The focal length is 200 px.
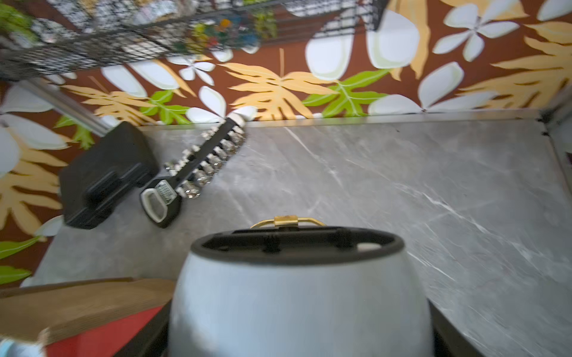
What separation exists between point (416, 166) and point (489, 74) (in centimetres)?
18.9

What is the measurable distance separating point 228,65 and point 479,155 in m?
0.519

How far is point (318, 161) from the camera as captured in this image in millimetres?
450

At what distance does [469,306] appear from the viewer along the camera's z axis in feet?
0.983

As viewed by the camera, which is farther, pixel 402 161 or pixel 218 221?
pixel 218 221

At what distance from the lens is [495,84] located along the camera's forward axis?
14.60 inches

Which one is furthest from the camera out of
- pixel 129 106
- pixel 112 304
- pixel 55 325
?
pixel 129 106

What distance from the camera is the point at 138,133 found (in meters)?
0.570

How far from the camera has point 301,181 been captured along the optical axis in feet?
1.449

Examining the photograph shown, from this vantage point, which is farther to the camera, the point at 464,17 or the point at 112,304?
the point at 464,17

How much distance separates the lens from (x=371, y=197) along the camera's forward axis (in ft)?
1.289

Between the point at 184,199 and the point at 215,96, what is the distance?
252 millimetres

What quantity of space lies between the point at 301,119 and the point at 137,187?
18.25 inches

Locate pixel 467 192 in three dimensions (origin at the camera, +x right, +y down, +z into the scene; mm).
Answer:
(328, 24, 359)

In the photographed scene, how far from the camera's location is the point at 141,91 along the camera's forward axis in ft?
1.740

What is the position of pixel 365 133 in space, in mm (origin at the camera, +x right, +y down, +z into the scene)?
(183, -94, 450)

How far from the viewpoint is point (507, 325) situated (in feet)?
0.928
